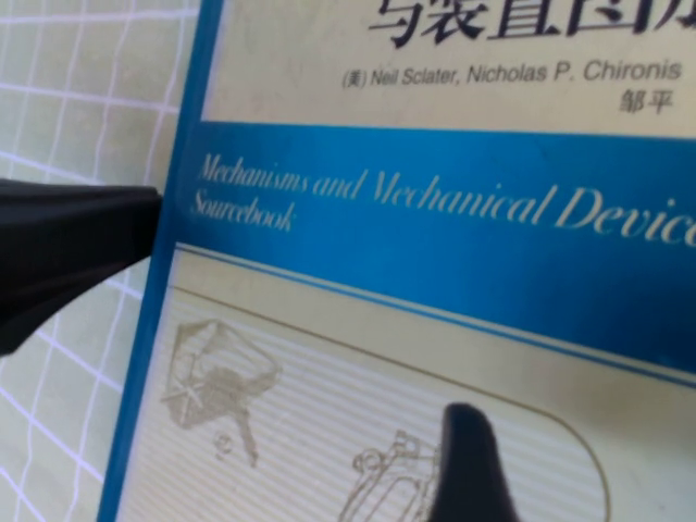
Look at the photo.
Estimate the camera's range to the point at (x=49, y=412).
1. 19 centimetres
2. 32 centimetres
2
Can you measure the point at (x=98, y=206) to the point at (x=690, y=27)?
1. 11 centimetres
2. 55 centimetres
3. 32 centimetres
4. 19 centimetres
4
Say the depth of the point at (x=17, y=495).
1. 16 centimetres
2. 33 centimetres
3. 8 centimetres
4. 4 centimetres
2
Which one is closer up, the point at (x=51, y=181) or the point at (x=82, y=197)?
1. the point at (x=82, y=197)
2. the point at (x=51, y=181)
1
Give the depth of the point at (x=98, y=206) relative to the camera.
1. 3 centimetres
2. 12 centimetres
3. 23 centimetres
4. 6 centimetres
3
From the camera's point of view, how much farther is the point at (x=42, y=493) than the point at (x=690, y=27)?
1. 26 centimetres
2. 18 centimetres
2
